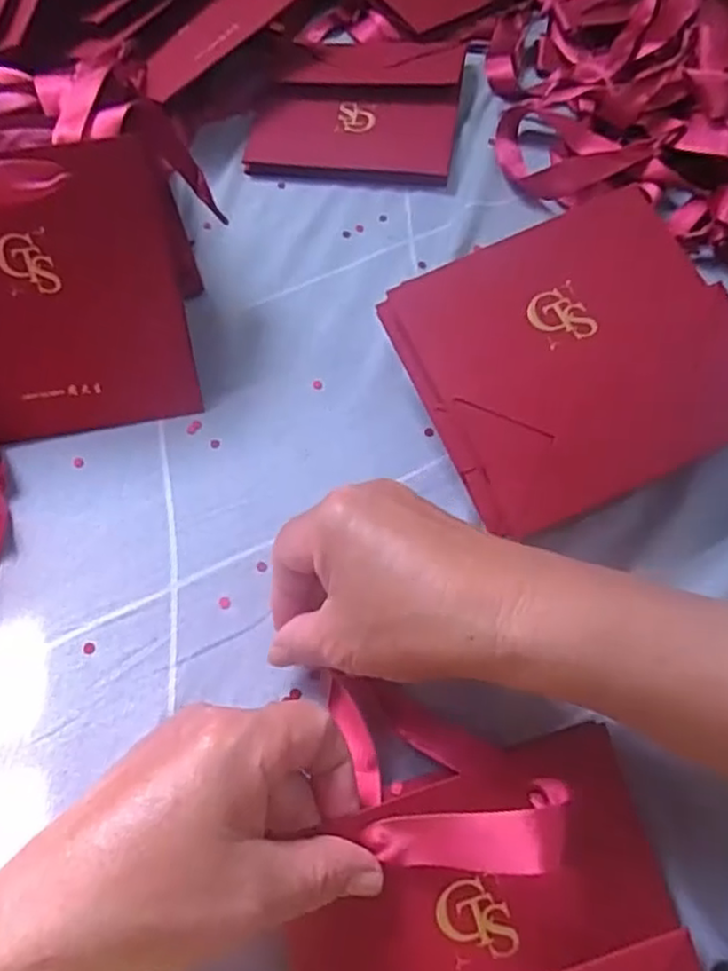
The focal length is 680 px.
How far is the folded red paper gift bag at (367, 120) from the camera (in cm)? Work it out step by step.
Edge pixels: (256, 117), (457, 127)
True size ≈ 14.1 cm
Size in pixels = √((457 - 256)² + (127 - 117)²) = 201 px
Depth = focal length × true size / size in pixels = 680 × 14.1 / 201 = 47.7 cm
